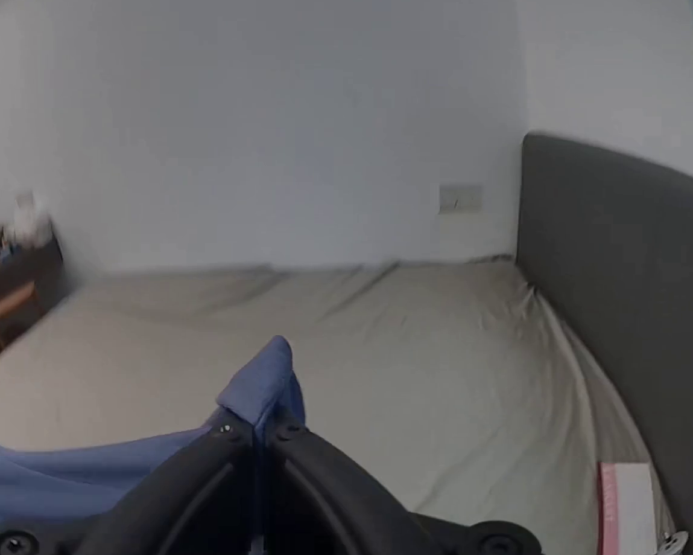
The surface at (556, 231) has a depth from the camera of 97.3 cm.
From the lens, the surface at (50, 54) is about 96.1 cm away.
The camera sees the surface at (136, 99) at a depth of 111.0 cm.
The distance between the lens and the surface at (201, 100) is 113.0 cm.
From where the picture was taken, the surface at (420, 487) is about 56.4 cm away.
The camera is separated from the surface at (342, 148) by 122.3 cm.
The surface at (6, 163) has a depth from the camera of 119.2 cm.
